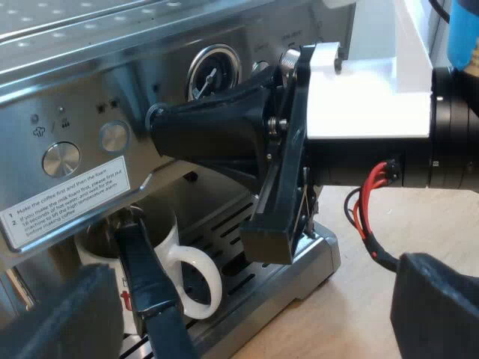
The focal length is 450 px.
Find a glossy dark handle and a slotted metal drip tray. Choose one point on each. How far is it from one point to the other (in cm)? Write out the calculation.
Glossy dark handle: at (150, 292), depth ≈ 25.4 cm
Slotted metal drip tray: at (318, 258), depth ≈ 48.1 cm
Gap in the image plane ≈ 13.1 cm
Depth gap = 48.1 - 25.4 = 22.7 cm
Straight-line distance = √(gap in the image plane² + depth gap²) = √(13.1² + 22.7²) = 26.2 cm
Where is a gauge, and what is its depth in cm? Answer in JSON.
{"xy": [213, 71], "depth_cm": 27.8}
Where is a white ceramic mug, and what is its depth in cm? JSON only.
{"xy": [171, 241], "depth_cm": 36.1}
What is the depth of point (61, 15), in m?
0.25
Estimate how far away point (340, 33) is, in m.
0.36
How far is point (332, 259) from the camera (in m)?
0.50
